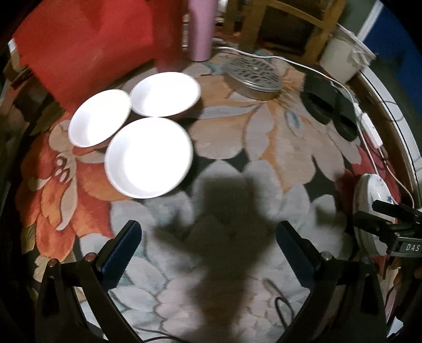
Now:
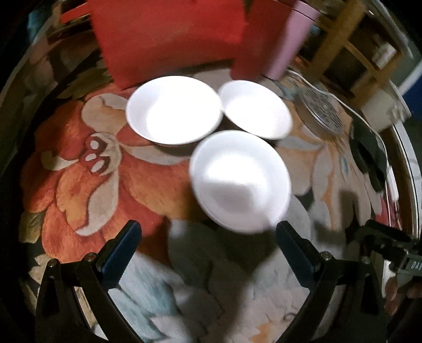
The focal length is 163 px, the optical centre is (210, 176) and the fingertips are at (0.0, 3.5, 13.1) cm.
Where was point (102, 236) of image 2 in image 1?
[71, 226]
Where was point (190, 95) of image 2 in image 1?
[111, 104]
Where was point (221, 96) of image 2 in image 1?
[133, 96]
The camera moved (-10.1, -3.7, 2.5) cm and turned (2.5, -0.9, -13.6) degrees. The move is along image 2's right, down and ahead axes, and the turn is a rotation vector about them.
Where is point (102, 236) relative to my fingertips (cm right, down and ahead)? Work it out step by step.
Match in image 1: (71, 226)
Lens distortion: too large to triangulate
Estimated depth ≈ 15.2 cm
Right of the camera ≈ -12.8 cm
Down from the camera ≈ 7.1 cm
From the fingertips = (right, down, depth) − fingertips = (-12.8, 7.1, 15.2) − (0.0, 3.5, 13.1) = (-12.8, 3.6, 2.1) cm
Between the fingers? no
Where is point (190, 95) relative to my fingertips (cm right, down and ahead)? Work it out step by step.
Match in image 1: (111, 104)
Lens distortion: too large to triangulate
Estimated depth ≈ 20.0 cm
Right of the camera ≈ -2.8 cm
Down from the camera ≈ -10.9 cm
From the fingertips = (right, down, depth) − fingertips = (-2.8, -10.9, 20.0) − (0.0, 3.5, 13.1) = (-2.8, -14.4, 6.9) cm
Between the fingers? no
